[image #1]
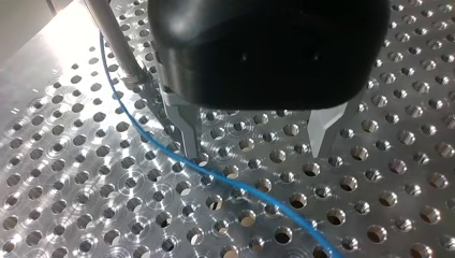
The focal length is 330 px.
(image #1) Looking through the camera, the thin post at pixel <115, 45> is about 208 millimeters away.
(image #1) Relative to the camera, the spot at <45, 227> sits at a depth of 184 millimeters.
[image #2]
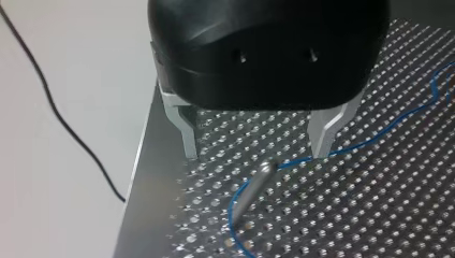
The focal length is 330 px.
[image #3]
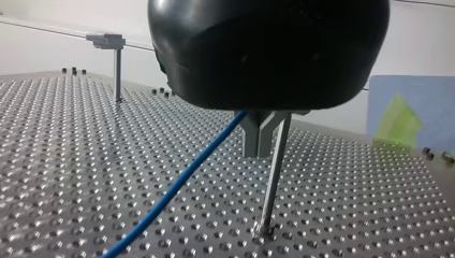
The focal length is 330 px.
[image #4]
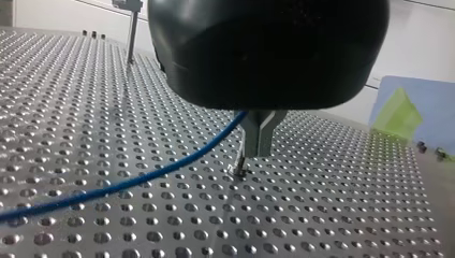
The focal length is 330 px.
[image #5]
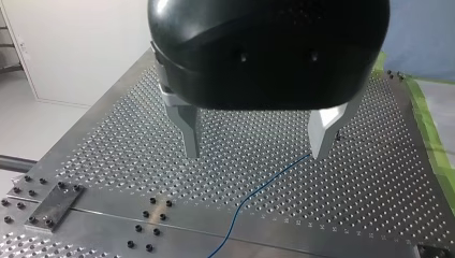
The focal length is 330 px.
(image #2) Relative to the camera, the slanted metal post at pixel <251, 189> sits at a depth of 245 millimeters.
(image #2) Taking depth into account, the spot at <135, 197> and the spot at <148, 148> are 58 millimeters apart.
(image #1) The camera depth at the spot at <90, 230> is 180 millimeters.
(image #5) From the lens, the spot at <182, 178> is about 625 millimeters away.
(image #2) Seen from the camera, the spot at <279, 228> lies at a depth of 358 millimeters.
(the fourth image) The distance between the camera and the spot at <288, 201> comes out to 267 millimeters.
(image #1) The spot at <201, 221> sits 175 millimeters from the camera.
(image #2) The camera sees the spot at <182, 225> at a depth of 343 millimeters.
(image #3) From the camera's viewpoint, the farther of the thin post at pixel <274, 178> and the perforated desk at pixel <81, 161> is the perforated desk.
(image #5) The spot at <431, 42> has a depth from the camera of 1180 millimeters.
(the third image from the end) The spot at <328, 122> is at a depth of 1059 millimeters.
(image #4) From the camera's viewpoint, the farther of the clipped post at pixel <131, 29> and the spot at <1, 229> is the clipped post at pixel <131, 29>.
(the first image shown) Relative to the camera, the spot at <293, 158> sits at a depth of 187 millimeters.
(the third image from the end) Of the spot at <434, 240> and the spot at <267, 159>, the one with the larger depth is the spot at <267, 159>.
